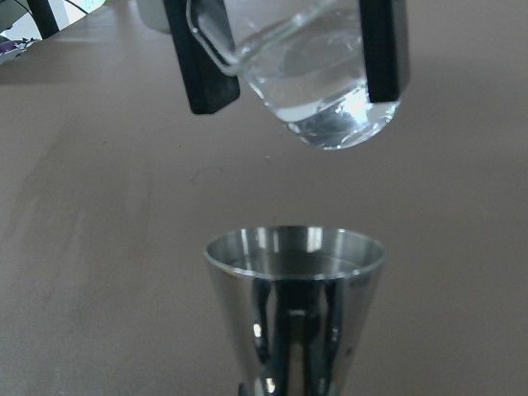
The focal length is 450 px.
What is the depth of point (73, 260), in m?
0.351
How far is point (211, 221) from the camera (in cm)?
37.1
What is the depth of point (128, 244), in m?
0.360
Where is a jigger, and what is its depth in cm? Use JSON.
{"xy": [295, 286], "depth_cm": 10.0}
